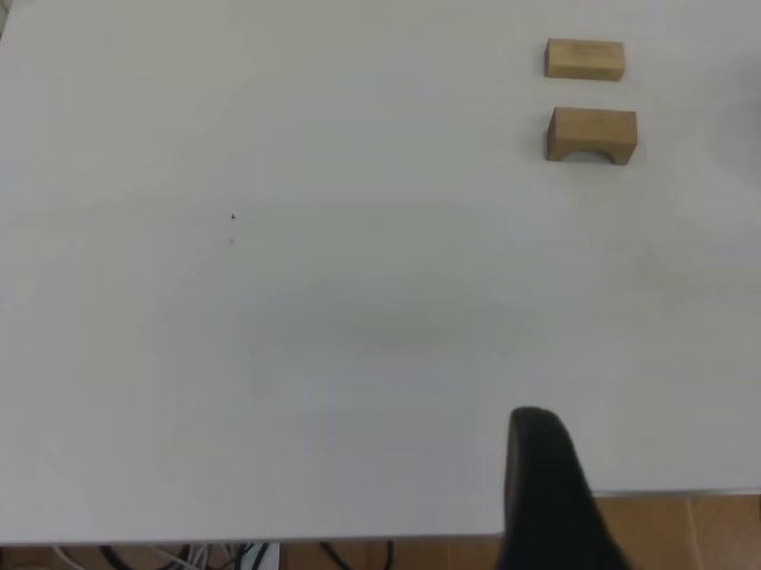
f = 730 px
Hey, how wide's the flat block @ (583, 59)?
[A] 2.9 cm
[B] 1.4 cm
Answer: [A] 2.9 cm
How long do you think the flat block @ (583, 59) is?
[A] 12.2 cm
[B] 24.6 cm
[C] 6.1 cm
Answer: [C] 6.1 cm
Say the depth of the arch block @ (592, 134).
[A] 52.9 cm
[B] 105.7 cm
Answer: [A] 52.9 cm
